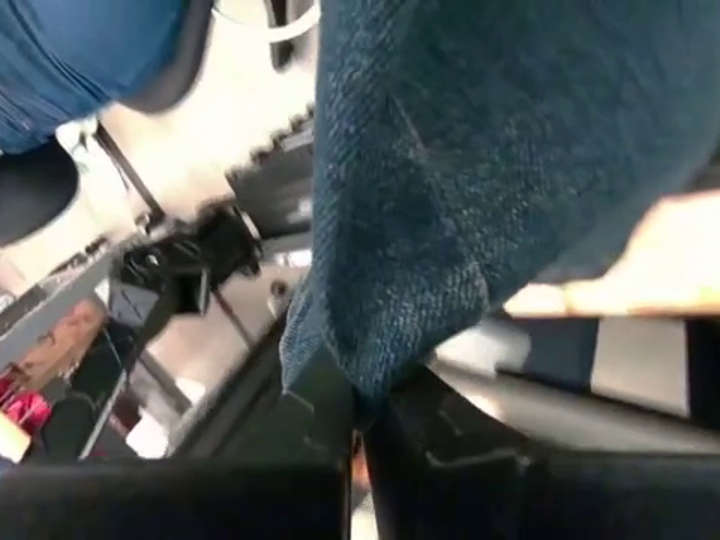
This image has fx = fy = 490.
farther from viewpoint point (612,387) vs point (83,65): point (83,65)
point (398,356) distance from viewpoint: 0.08 metres
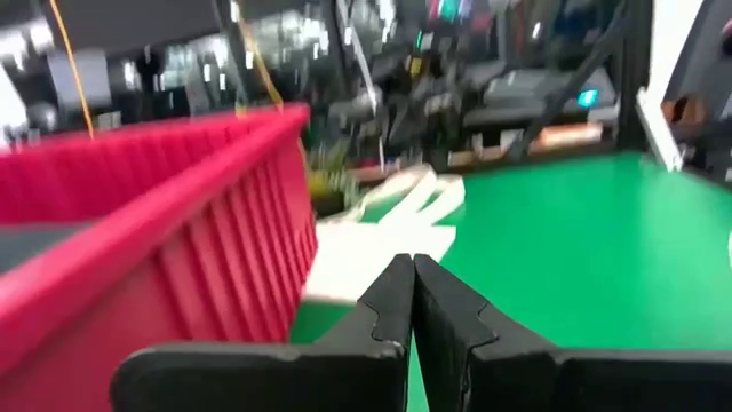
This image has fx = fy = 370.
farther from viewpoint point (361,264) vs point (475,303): point (361,264)
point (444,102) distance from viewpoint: 0.57 metres
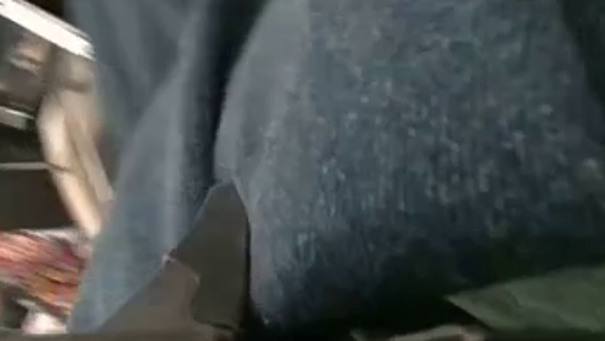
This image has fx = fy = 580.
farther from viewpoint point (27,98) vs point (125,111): point (27,98)
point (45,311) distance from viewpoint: 2.48 metres
